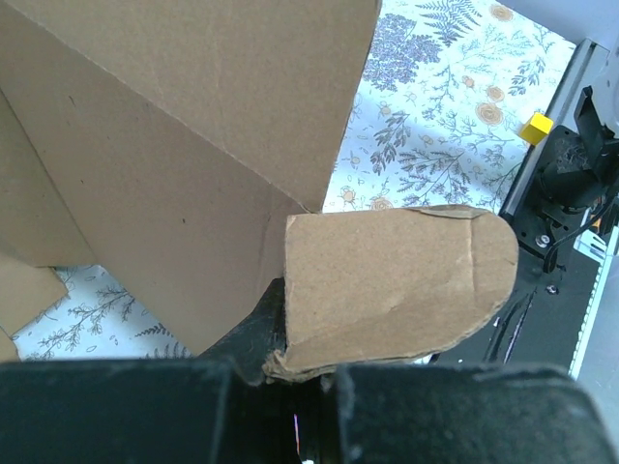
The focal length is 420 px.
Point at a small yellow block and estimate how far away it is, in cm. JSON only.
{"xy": [536, 130], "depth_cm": 51.0}
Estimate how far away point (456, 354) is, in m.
0.391
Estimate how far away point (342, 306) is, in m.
0.088
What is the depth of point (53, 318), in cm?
35.0
